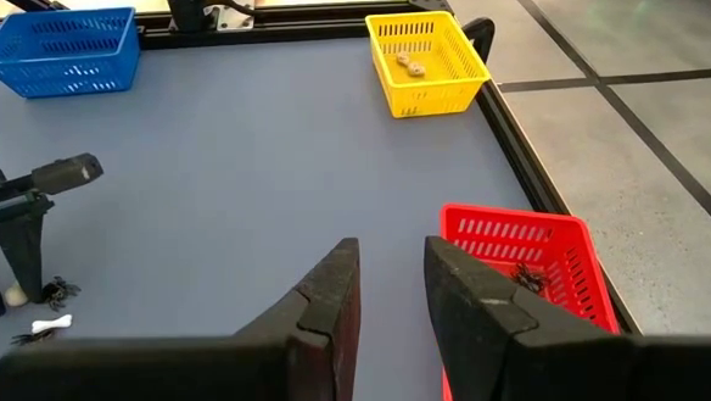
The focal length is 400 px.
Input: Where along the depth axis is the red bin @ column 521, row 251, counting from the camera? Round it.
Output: 33 centimetres.
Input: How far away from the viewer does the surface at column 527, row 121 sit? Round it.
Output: 168 centimetres.
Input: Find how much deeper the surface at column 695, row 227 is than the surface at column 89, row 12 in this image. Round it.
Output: 82 centimetres.
